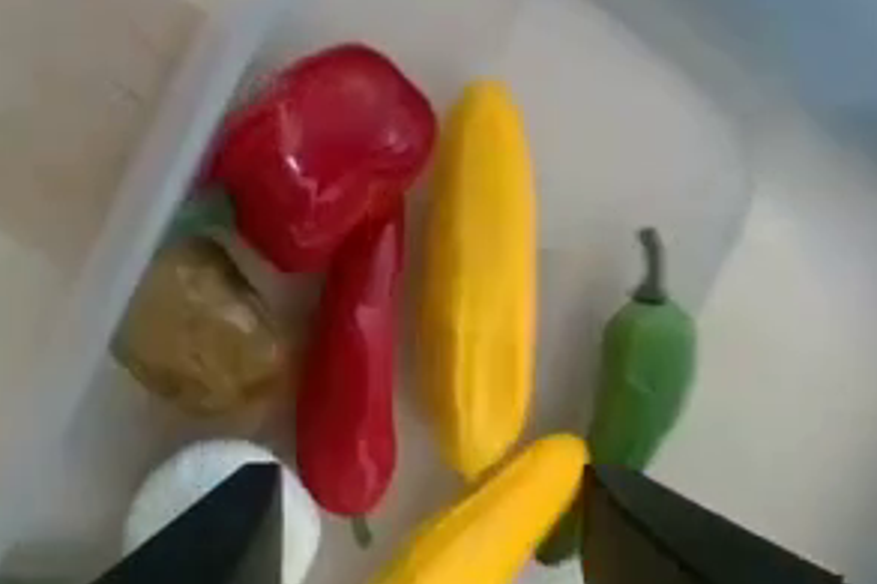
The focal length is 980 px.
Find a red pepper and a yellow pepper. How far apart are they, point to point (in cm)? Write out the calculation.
Red pepper: at (324, 145), depth ~ 13.4 cm
Yellow pepper: at (477, 271), depth ~ 15.5 cm
Difference in the image plane ~ 2.8 cm
Depth difference = 15.5 - 13.4 = 2.1 cm
Straight-line distance = sqrt(difference in the image plane**2 + depth difference**2) = sqrt(2.8**2 + 2.1**2) = 3.5 cm
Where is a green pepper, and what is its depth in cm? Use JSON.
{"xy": [645, 375], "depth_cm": 17.4}
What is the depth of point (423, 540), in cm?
16.9
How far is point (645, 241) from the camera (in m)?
0.182
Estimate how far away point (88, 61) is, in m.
0.144
